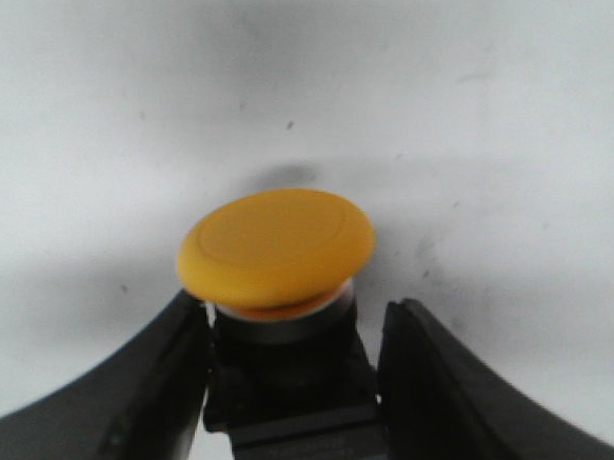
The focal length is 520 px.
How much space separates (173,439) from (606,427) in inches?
6.07

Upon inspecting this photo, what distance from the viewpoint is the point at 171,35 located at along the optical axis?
130 mm

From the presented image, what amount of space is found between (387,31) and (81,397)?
4.35 inches

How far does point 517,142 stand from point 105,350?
0.134 meters

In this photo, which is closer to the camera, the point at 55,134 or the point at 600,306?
the point at 55,134

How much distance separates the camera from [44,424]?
6.8 centimetres

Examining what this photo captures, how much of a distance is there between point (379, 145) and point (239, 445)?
84mm

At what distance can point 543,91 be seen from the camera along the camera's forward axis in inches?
5.66

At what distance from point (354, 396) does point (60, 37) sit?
0.364ft

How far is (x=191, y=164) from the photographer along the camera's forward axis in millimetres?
141

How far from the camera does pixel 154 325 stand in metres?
0.100

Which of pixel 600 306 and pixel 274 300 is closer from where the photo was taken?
pixel 274 300

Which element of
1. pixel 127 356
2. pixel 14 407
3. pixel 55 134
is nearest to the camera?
pixel 127 356

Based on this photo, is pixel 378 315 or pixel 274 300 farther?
pixel 378 315

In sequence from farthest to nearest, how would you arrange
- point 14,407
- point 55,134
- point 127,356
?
point 14,407 > point 55,134 > point 127,356

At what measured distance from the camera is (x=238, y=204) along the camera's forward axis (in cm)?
12.4

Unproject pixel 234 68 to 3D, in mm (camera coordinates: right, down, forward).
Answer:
(-19, -42, 134)

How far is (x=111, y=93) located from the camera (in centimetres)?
13.3

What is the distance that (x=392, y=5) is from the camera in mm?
133

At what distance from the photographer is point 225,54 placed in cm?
13.3

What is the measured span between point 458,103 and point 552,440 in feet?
0.317

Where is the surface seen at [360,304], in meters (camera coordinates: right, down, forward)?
(0.016, 0.023, 0.158)

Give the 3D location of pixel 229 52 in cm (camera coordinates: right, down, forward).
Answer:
(-2.0, -4.6, 13.3)
